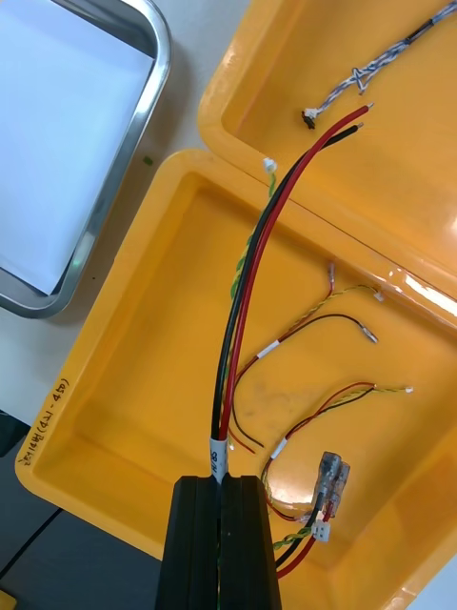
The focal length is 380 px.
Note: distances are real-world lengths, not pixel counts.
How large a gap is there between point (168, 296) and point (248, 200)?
0.124 m

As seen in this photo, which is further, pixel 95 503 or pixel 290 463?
pixel 290 463

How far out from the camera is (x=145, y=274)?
30.9 cm

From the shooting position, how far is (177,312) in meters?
0.334

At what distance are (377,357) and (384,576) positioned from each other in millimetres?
191

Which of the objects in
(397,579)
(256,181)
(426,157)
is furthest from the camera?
(397,579)

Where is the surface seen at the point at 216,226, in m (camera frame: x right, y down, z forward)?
(-0.003, -0.065, 0.314)

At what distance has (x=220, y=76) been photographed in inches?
8.97

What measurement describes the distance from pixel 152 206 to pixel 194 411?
0.648ft

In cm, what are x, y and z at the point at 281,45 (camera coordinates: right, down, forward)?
(4.5, -19.3, 27.6)

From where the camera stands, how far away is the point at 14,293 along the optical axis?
322 mm

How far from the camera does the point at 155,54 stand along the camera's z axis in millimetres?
271

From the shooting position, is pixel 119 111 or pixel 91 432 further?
pixel 91 432

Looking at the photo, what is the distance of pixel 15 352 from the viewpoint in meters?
0.360

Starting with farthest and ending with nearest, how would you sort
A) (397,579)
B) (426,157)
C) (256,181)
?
(397,579), (426,157), (256,181)

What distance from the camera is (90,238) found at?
0.977 ft

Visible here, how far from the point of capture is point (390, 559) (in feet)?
1.077

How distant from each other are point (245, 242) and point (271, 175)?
0.278ft

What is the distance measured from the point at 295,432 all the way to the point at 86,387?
195 mm

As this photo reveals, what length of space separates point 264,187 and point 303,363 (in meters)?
0.165

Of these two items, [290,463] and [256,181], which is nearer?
[256,181]

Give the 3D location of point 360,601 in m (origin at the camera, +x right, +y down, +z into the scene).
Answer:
(0.126, 0.267, 0.334)

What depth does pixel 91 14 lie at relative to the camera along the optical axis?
0.281 metres
